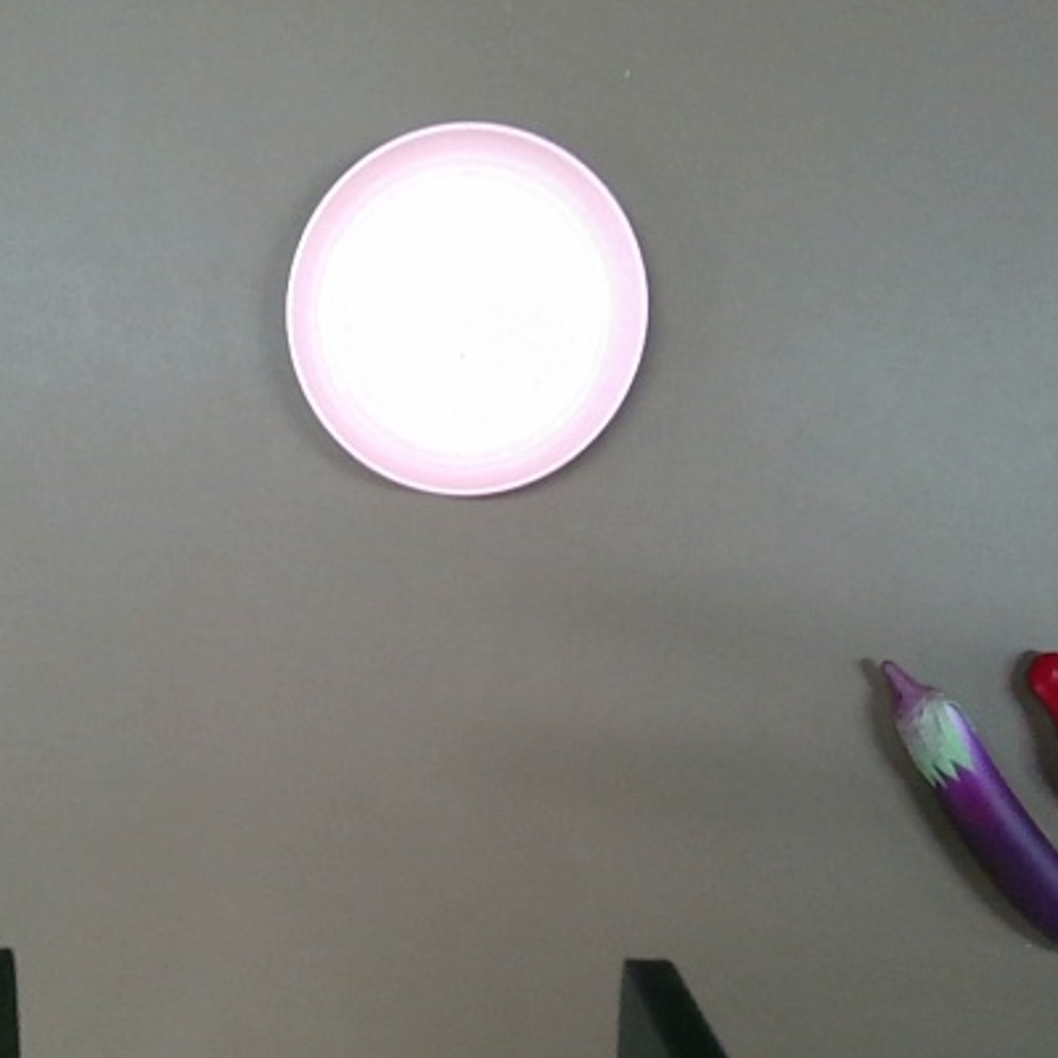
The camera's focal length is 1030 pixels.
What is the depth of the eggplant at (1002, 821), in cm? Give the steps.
True size ≈ 3.9 cm
Edge pixels: (969, 848), (1022, 805)
Size in the image = sqrt((1022 - 969)^2 + (848 - 805)^2) = 68 px
Distance = focal length * true size / size in the image = 1030 * 3.9 / 68 = 59.1 cm
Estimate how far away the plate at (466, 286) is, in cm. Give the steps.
True size ≈ 19.8 cm
Edge pixels: (336, 439), (596, 179)
Size in the image = sqrt((596 - 336)^2 + (439 - 179)^2) = 368 px
Distance = focal length * true size / size in the image = 1030 * 19.8 / 368 = 55.4 cm
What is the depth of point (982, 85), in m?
0.558
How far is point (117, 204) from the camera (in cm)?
58.2
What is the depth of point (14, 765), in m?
0.644
